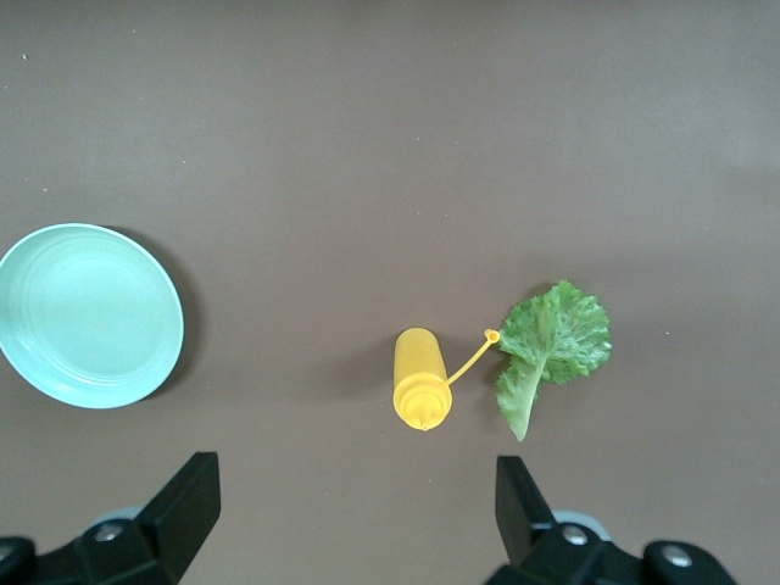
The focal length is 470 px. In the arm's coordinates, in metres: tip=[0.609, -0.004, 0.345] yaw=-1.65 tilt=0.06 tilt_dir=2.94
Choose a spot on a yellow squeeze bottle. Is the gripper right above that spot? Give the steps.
Yellow squeeze bottle: pixel (423, 395)
Going straight down, the gripper lands at: (382, 292)
Gap right in the image ≈ 0.034 m
Gap up in the image ≈ -0.055 m
Image right, in the arm's axes = (cos(yaw), sin(yaw)) = (cos(-1.65), sin(-1.65)) = (-0.079, -0.997)
Image up, in the arm's axes = (-sin(yaw), cos(yaw)) = (0.997, -0.079)
Move = gap right × image right + gap up × image up = 0.034 × (-0.079, -0.997) + (-0.055) × (0.997, -0.079) = (-0.058, -0.030) m
Goal = tip + move = (0.609, -0.004) + (-0.058, -0.030) = (0.551, -0.034) m
Distance to move = √((-0.058)² + (-0.030)²) = 0.065 m
Lined up (within 0.02 m)? 0.065 ≥ 0.02, so no
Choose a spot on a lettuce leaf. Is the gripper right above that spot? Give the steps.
Lettuce leaf: pixel (556, 341)
Going straight down, the gripper lands at: (382, 292)
Gap right in the image ≈ 0.184 m
Gap up in the image ≈ -0.051 m
Image right, in the arm's axes = (cos(yaw), sin(yaw)) = (cos(-1.65), sin(-1.65)) = (-0.079, -0.997)
Image up, in the arm's axes = (-sin(yaw), cos(yaw)) = (0.997, -0.079)
Move = gap right × image right + gap up × image up = 0.184 × (-0.079, -0.997) + (-0.051) × (0.997, -0.079) = (-0.065, -0.179) m
Goal = tip + move = (0.609, -0.004) + (-0.065, -0.179) = (0.544, -0.183) m
Distance to move = √((-0.065)² + (-0.179)²) = 0.190 m
Lined up (within 0.02 m)? 0.190 ≥ 0.02, so no
